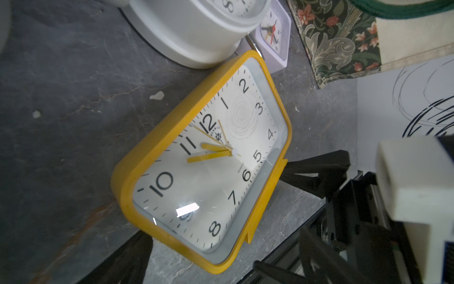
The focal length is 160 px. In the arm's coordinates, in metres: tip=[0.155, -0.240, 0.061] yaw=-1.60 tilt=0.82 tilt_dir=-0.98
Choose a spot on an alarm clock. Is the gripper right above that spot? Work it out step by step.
Alarm clock: pixel (193, 182)
Going straight down, the gripper lands at: (201, 217)
Offset right in the picture ≈ -0.006 m
Offset up in the picture ≈ 0.024 m
Picture right, in the arm's axes = (cos(yaw), sin(yaw)) = (cos(-1.60), sin(-1.60)) = (-0.029, -1.000)
Picture up, in the arm's axes = (-sin(yaw), cos(yaw)) = (1.000, -0.029)
Move = offset right × picture right + offset up × picture up = -0.006 × (-0.029, -1.000) + 0.024 × (1.000, -0.029) = (0.024, 0.005) m
Target = tip + move = (0.155, -0.240) + (0.024, 0.005) = (0.179, -0.235) m
Length of the move = √(0.024² + 0.005²) = 0.025 m
Lined up (within 0.02 m)? 0.025 ≥ 0.02, so no
